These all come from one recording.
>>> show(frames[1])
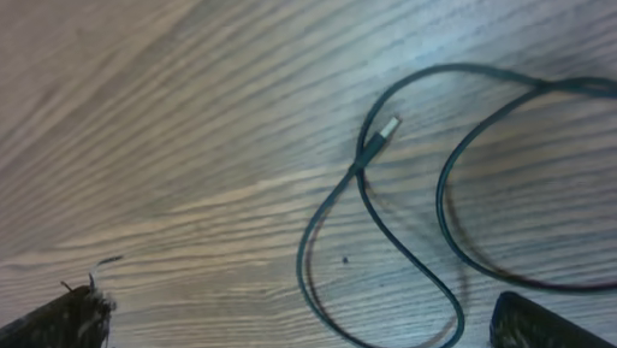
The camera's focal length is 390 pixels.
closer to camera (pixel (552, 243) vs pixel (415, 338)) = pixel (552, 243)
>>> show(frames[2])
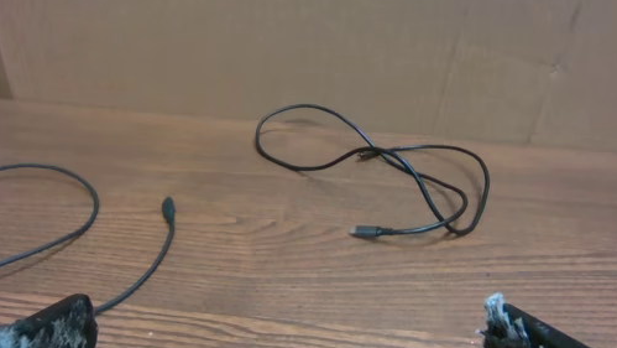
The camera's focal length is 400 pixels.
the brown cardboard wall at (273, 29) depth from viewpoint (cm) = 56.0
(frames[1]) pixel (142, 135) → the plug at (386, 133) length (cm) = 17.7
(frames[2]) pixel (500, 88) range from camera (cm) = 58.6
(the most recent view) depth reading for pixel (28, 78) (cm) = 61.3
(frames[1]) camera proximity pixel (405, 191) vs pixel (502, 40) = pixel (502, 40)
